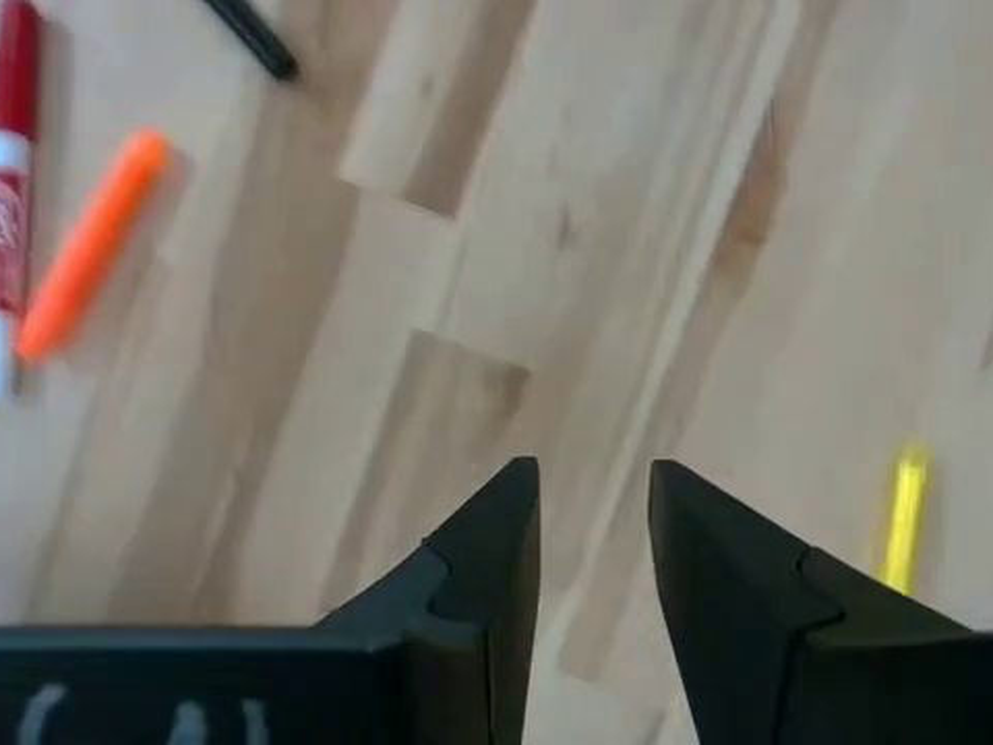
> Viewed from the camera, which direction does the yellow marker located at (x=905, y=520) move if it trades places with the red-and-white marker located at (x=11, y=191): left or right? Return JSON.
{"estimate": "left"}
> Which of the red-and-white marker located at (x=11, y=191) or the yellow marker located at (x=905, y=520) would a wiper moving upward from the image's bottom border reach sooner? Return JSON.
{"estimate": "the yellow marker"}
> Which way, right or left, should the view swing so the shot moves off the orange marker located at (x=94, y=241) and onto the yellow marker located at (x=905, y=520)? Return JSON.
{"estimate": "right"}
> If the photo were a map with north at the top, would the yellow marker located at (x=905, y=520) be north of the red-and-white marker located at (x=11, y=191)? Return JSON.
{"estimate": "no"}
